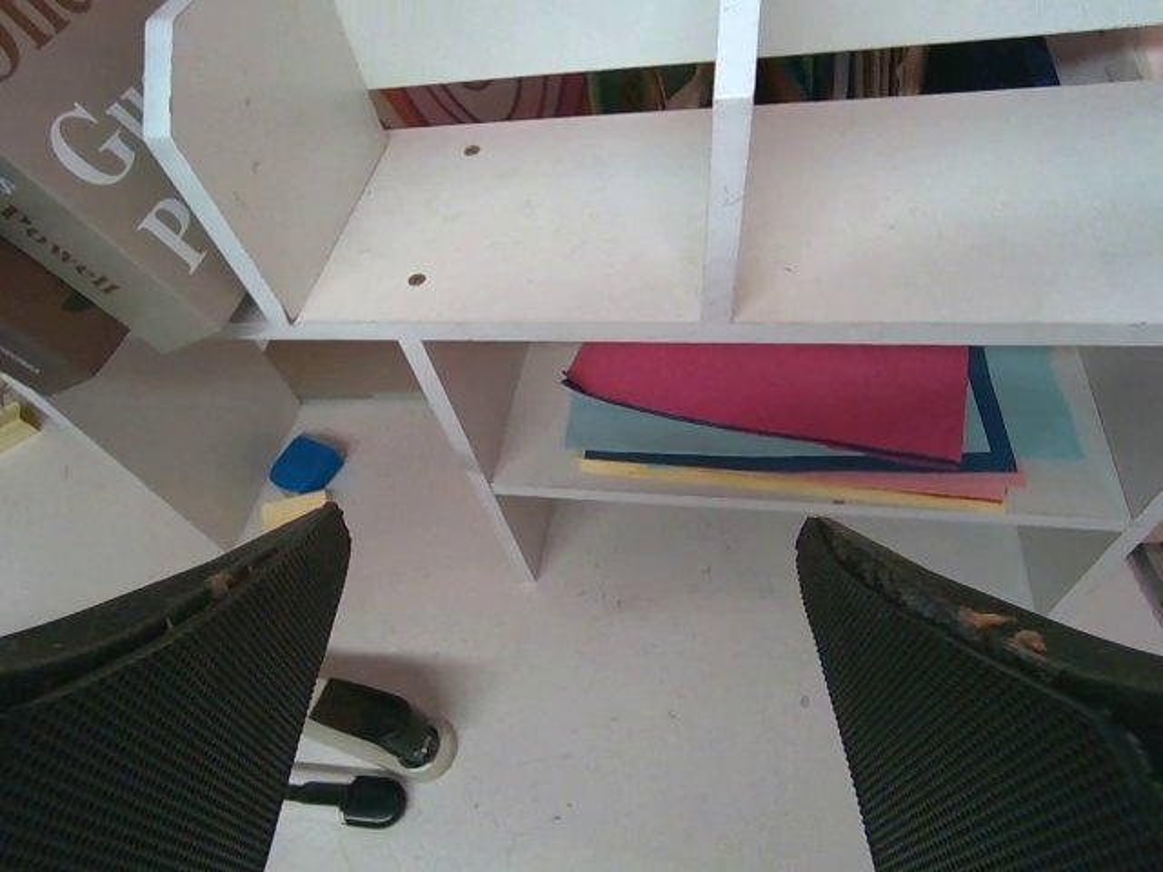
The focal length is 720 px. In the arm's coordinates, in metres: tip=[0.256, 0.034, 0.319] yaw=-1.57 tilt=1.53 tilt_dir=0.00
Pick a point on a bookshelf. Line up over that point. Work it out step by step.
Bookshelf: pixel (978, 218)
Going straight down, the gripper lands at: (671, 820)
Error right in the picture ≈ 0.147 m
Error up in the picture ≈ 0.163 m
Picture right, in the arm's axes = (cos(yaw), sin(yaw)) = (cos(-1.57), sin(-1.57)) = (0.001, -1.000)
Picture up, in the arm's axes = (-sin(yaw), cos(yaw)) = (1.000, 0.001)
Move = error right × picture right + error up × picture up = 0.147 × (0.001, -1.000) + 0.163 × (1.000, 0.001) = (0.163, -0.147) m
New position = tip + move = (0.256, 0.034) + (0.163, -0.147) = (0.419, -0.113) m
Length of the move = √(0.163² + (-0.147)²) = 0.219 m
Lined up before the move (within 0.02 m)? 0.219 ≥ 0.02, so no
